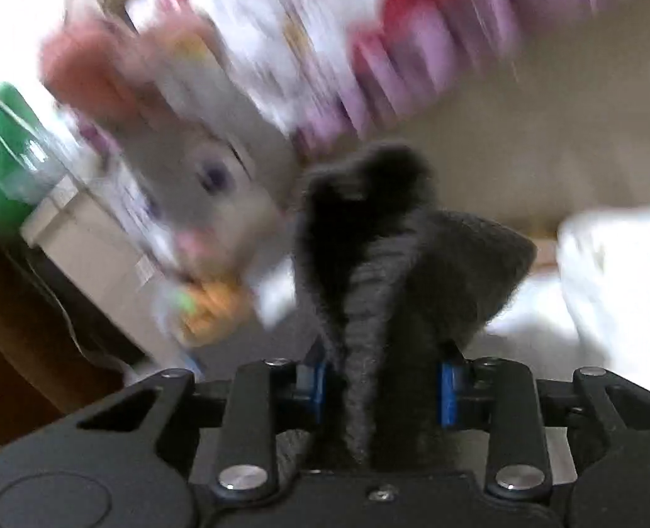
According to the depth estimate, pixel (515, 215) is 40.8 cm from the camera.
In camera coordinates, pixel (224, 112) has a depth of 37.9 cm.
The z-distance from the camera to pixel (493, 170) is 38.2 cm.
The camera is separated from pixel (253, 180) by 48.7 cm.
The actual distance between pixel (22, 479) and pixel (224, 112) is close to 36.4 cm.
